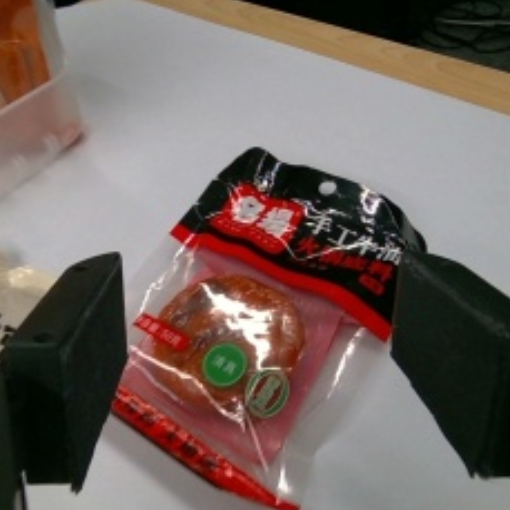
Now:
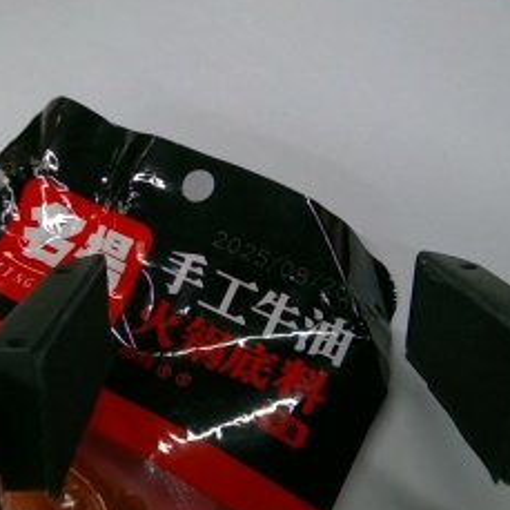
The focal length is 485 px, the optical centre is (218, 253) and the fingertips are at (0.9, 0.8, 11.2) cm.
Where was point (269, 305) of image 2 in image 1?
[363, 241]
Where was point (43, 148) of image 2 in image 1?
[244, 171]
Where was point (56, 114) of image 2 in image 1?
[251, 156]
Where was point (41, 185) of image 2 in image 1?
[243, 188]
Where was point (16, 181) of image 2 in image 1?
[230, 186]
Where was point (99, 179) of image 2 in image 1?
[275, 185]
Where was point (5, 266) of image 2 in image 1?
[225, 222]
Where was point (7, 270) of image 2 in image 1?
[227, 224]
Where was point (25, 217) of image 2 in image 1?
[235, 201]
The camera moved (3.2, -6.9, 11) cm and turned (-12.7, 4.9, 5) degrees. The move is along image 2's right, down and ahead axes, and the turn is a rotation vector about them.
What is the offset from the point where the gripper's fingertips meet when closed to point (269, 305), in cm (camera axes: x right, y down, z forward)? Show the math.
Same point in image 1: (363, 241)
Lens distortion: small
Without the rotation = (363, 241) rotated by (12.7, -4.9, -5) degrees = (316, 121)
Shift in y = 121 - 305 = -184 px
Pixels from centre = 121 - 253 = -132 px
Depth = (focal length * move down - pixels from centre * move ahead) / shift = (485 * (-6.9) - (-132) * 11) / (-184) = (-3346.5 - (-1452)) / (-184) = -1894.5 / (-184) = 10.3 cm
Right of the camera = (x - centre x) * depth / focal length = (269 - 218) * 10.3 / 485 = 1.1 cm
Down from the camera = (y - centre y) * depth / focal length = (305 - 253) * 10.3 / 485 = 1.1 cm
From the fingertips = (right, down, depth) - fingertips = (1.1, 1.1, 10.3) - (0.9, 0.8, 11.2) = (0.2, 0.3, -0.9) cm
Is that point where the fingertips would close? yes
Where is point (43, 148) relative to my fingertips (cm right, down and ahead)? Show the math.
Same point in image 1: (244, 171)
Lens distortion: small
Without the rotation = (244, 171) rotated by (12.7, -4.9, -5) degrees = (190, 54)
Shift in x = 190 - 43 = 147 px
Pixels from centre = 190 - 218 = -28 px
Depth = (focal length * move right - pixels from centre * move ahead) / shift = (485 * 3.2 - (-28) * 11) / 147 = (1552 - (-308)) / 147 = 1860 / 147 = 12.7 cm
Right of the camera = (x - centre x) * depth / focal length = (43 - 218) * 12.7 / 485 = -4.6 cm
Down from the camera = (y - centre y) * depth / focal length = (148 - 253) * 12.7 / 485 = -2.7 cm
From the fingertips = (right, down, depth) - fingertips = (-4.6, -2.7, 12.7) - (0.9, 0.8, 11.2) = (-5.5, -3.5, 1.5) cm
Is that point where the fingertips would close? no
